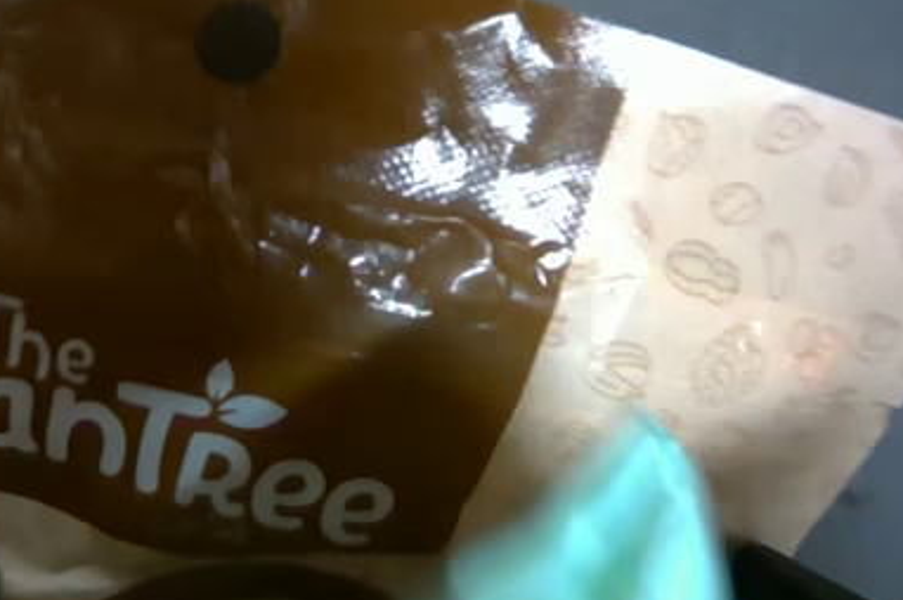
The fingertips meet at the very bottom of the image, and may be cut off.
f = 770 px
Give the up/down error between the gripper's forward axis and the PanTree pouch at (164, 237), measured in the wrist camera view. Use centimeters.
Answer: up 4.1
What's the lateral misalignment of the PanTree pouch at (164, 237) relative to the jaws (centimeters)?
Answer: left 2.0
